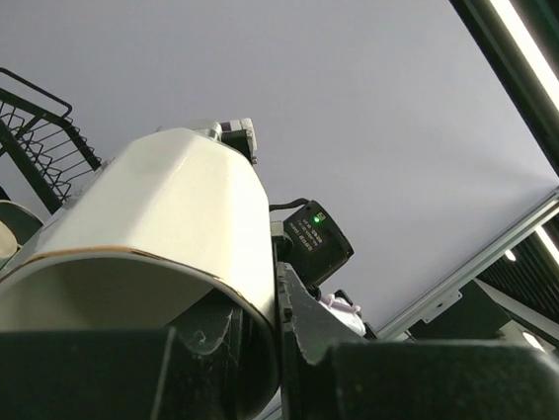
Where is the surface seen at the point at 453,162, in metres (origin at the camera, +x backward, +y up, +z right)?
(-0.815, 0.099, 0.364)

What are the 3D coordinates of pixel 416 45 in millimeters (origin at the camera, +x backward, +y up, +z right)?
(-774, 324, 270)

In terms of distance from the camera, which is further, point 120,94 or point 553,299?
point 553,299

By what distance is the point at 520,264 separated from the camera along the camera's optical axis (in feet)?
11.779

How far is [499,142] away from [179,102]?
663mm

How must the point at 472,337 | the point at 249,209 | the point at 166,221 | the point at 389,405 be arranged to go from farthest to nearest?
1. the point at 472,337
2. the point at 249,209
3. the point at 166,221
4. the point at 389,405

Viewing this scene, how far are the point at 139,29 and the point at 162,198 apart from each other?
0.747 m

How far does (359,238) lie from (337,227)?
533 millimetres

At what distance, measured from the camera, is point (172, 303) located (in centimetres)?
14.6

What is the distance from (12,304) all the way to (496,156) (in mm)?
903

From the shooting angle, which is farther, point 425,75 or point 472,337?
point 472,337

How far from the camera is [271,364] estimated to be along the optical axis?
0.099 metres

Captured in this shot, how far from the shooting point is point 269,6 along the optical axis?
74.3 centimetres

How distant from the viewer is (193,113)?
75.8 centimetres

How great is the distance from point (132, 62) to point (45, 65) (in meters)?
0.164

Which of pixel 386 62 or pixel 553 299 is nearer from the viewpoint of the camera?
pixel 386 62

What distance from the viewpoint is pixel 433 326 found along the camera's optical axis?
3.199ft

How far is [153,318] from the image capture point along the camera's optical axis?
0.142m

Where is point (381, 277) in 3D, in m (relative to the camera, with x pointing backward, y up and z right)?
(-0.839, -0.147, 0.222)

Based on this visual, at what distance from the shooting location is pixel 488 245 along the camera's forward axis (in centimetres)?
84.1

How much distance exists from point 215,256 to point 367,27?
30.83 inches

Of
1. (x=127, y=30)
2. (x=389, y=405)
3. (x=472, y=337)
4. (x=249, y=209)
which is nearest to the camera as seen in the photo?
(x=389, y=405)

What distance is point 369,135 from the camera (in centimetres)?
79.2
